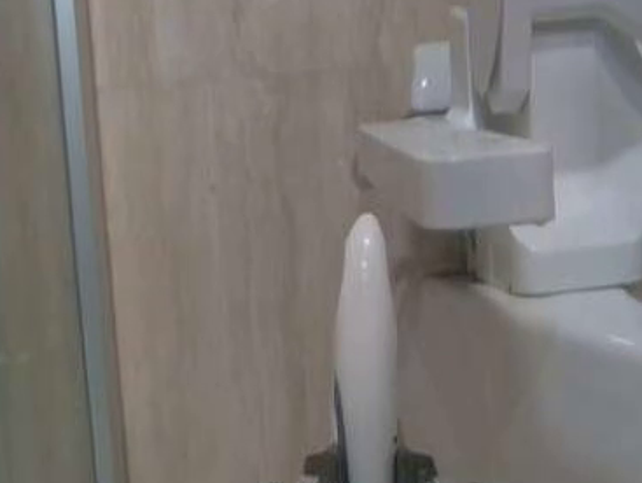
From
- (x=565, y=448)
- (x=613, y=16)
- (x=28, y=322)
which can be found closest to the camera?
(x=565, y=448)

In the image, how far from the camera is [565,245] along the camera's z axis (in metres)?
0.37

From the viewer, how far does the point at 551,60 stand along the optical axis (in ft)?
1.39

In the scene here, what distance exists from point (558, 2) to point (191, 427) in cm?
55.3

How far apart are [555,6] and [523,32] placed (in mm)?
26

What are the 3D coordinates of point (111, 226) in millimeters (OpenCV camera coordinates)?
(-262, -13, 720)

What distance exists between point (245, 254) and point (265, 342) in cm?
8.9

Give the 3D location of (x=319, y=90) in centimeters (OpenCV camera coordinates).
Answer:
(-0.2, -14.6, 74.4)

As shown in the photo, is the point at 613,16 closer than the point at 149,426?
Yes

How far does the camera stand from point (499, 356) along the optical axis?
1.209 feet

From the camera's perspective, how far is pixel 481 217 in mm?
249

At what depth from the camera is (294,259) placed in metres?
0.74

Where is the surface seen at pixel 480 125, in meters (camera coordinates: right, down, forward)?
(0.131, -0.072, 0.465)

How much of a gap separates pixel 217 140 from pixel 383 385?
1.935 feet

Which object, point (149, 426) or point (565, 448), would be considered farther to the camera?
point (149, 426)

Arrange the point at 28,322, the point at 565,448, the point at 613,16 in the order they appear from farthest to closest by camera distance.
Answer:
the point at 28,322 > the point at 613,16 > the point at 565,448

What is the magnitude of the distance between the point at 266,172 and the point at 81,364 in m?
0.29

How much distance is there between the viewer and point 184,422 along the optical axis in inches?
28.32

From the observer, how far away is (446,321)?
0.46 m

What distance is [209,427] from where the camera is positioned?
72.7 cm

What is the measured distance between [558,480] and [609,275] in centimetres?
11.9

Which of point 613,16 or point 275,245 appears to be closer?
point 613,16

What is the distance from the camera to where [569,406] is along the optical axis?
0.30 metres
